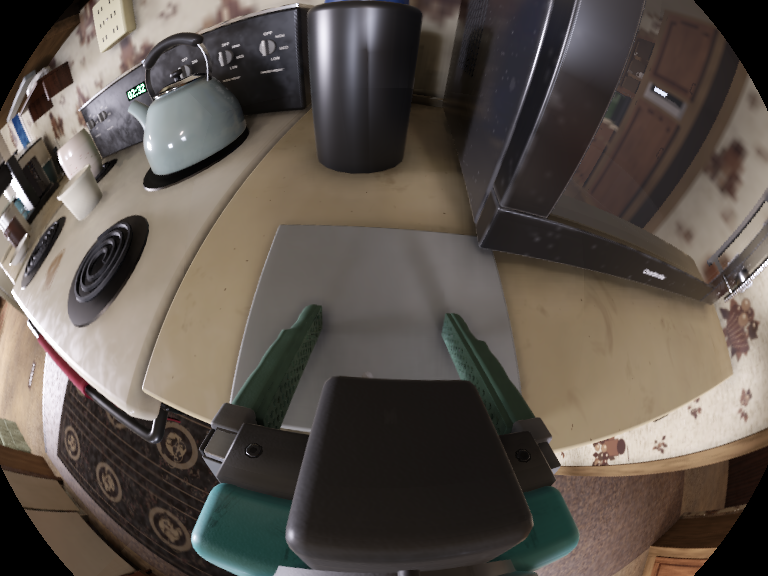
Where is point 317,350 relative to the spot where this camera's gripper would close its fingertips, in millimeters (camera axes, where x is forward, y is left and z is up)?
(-8, 43, -19)

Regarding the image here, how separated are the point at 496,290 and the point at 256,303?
189mm

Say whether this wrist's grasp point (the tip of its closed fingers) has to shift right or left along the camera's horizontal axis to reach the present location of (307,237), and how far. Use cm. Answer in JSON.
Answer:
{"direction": "left", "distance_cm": 6.6}

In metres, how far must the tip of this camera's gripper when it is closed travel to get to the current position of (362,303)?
0.023

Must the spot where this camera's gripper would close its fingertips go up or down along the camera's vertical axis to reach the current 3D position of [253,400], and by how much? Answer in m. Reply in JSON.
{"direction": "down", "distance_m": 0.017}

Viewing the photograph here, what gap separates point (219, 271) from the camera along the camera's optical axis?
19.6cm

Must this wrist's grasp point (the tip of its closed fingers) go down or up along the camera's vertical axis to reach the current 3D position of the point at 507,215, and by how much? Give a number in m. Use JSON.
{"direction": "up", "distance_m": 0.077}

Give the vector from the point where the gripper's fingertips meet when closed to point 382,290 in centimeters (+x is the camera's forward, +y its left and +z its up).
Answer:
(2.0, 0.1, 2.0)

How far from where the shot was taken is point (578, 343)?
180mm

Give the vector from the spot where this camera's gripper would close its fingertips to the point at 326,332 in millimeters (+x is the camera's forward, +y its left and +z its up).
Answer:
(0, 38, -8)

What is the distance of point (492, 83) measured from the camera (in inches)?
6.53

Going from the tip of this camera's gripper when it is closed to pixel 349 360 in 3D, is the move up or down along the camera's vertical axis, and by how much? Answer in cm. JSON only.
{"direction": "down", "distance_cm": 2.5}

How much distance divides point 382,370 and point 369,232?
11.9 centimetres

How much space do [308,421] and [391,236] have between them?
0.520 feet

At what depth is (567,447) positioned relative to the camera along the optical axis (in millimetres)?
132

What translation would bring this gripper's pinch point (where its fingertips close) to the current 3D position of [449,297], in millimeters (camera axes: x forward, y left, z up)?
(21, -50, 15)

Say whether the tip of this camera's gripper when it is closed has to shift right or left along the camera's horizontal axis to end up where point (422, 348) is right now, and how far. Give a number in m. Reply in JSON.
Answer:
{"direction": "right", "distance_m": 0.026}

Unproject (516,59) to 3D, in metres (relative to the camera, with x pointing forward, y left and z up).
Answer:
(0.115, -0.097, 0.168)

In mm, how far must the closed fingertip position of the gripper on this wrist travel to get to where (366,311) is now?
17

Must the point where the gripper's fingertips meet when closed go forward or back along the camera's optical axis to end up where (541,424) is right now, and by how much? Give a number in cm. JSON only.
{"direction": "back", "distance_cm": 9.9}
